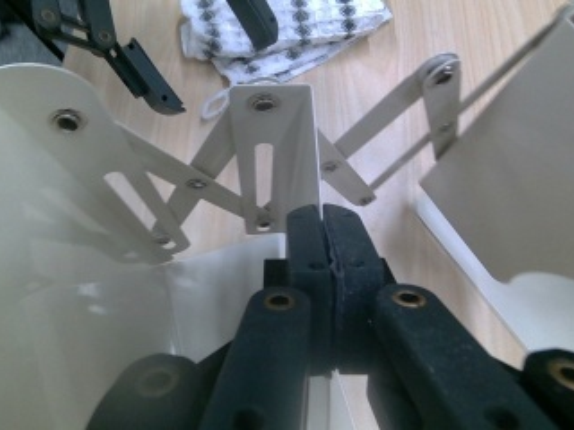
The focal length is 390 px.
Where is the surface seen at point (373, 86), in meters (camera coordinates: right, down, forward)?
(0.068, -0.100, 0.304)

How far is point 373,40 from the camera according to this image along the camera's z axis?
322 mm

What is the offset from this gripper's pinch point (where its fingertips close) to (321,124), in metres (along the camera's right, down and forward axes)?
(0.018, -0.074, 0.178)

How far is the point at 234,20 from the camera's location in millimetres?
295

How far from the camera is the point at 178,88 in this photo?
299mm

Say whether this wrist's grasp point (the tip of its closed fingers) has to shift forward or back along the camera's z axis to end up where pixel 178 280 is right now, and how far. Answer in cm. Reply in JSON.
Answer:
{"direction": "forward", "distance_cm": 13.2}

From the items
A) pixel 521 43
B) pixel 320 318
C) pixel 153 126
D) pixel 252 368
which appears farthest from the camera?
pixel 521 43

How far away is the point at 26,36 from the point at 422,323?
1395 mm

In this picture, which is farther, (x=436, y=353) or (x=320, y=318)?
(x=320, y=318)

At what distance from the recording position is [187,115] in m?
0.29

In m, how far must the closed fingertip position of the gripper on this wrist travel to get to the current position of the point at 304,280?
0.03

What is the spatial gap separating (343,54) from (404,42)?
0.176 feet

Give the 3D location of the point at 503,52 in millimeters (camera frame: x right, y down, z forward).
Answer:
(178, -134, 320)

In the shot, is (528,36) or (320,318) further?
(528,36)

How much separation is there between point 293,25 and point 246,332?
0.921 feet

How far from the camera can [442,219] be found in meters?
0.26

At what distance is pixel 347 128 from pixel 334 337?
0.756ft

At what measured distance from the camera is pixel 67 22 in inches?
6.71

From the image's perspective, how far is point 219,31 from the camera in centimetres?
29.2

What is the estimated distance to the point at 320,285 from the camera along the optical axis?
0.08m

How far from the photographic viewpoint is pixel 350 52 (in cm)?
31.6

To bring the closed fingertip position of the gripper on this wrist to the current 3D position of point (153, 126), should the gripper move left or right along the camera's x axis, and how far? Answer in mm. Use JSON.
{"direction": "left", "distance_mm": 106}

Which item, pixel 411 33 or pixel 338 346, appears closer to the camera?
pixel 338 346

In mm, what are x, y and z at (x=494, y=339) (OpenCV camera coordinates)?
(126, 76, 236)

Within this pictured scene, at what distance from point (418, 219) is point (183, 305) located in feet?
0.54

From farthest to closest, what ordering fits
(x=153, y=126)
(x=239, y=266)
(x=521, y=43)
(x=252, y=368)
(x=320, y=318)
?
(x=521, y=43) > (x=153, y=126) > (x=239, y=266) > (x=320, y=318) > (x=252, y=368)
